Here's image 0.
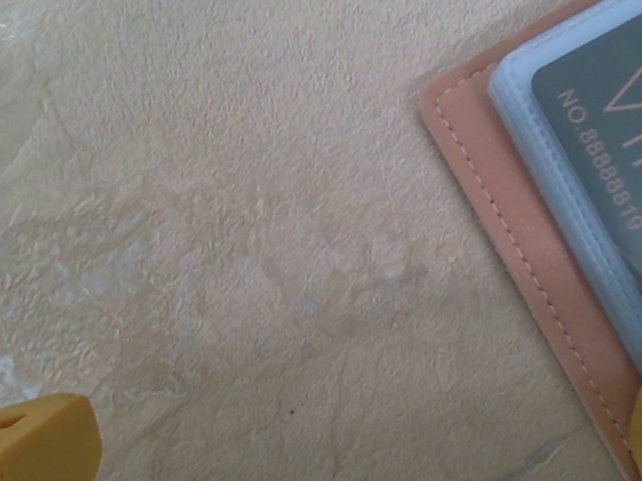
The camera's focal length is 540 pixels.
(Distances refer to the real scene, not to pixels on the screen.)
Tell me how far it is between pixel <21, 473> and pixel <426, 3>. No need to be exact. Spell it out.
Ten centimetres.
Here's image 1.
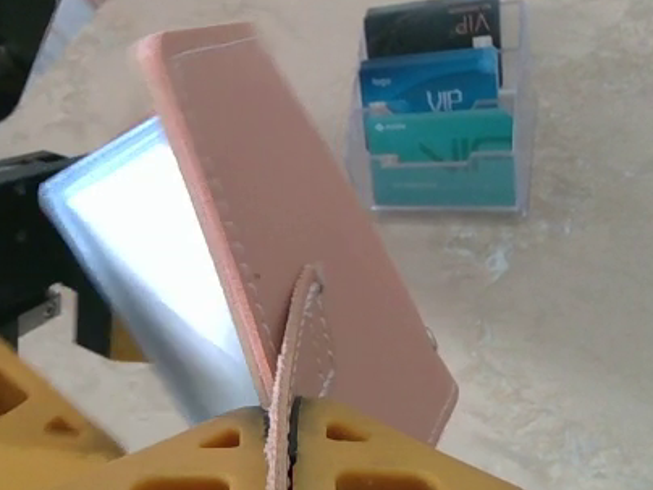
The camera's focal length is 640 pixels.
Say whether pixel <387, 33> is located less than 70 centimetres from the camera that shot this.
Yes.
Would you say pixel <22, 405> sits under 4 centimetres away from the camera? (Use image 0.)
No.
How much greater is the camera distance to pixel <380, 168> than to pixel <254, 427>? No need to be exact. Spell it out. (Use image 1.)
Thirty-two centimetres.
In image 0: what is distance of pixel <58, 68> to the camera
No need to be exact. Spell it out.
Eleven centimetres.
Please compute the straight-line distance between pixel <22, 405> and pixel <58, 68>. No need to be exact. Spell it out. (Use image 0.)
Seven centimetres.
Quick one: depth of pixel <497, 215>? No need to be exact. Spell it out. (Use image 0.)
Ten centimetres.
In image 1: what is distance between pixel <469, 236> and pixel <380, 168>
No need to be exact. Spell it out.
Seven centimetres.
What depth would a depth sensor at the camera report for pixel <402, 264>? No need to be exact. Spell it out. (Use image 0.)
Ten centimetres.
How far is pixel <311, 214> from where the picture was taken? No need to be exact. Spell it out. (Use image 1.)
Thirteen centimetres.
